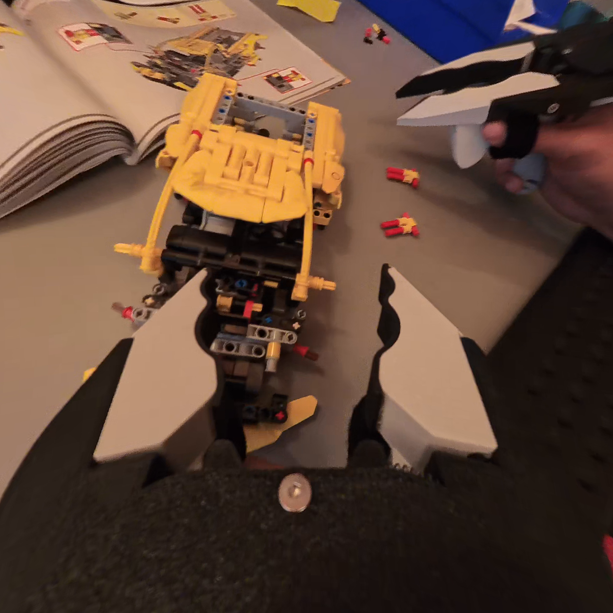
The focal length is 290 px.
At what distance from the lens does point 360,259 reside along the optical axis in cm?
22.6

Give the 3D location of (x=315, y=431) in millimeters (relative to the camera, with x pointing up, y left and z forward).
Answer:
(-72, -5, 170)

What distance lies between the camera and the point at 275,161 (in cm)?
15.7

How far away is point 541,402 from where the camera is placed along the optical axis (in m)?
0.188

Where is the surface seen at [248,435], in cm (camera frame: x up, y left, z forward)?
(-6.9, 3.2, 15.8)

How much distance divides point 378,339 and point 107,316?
0.173m

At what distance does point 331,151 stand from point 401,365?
0.564ft

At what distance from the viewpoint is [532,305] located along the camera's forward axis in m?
0.233

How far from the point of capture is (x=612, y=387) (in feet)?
0.673

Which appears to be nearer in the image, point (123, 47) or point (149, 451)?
point (149, 451)

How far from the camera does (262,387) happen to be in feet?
0.561

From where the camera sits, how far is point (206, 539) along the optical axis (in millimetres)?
46

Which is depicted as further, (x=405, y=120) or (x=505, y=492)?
(x=405, y=120)

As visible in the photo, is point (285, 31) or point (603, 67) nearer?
point (603, 67)

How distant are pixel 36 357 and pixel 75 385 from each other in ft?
0.086

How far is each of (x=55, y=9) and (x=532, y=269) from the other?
474mm

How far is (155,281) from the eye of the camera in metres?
0.183

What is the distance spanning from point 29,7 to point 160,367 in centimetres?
36.1

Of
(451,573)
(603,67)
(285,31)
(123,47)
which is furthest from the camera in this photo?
(285,31)

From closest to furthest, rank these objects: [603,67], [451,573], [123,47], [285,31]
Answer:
[451,573] → [603,67] → [123,47] → [285,31]

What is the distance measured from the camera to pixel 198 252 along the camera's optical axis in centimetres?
15.1

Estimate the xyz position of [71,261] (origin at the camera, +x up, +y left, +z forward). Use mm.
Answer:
(29, 147, 176)

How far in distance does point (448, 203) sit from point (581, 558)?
28.4 cm
